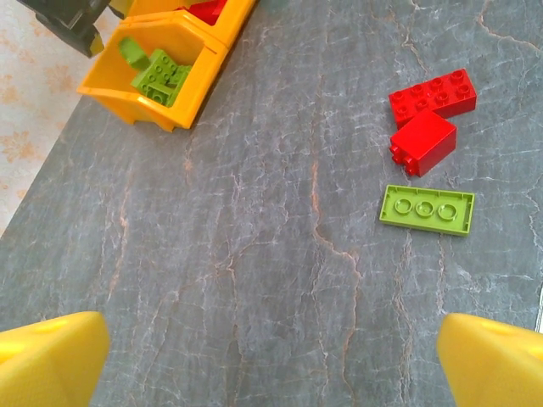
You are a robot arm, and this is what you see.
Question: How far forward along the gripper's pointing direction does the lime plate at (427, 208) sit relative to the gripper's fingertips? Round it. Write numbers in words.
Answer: Seventeen centimetres.

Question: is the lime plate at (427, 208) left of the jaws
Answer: No.

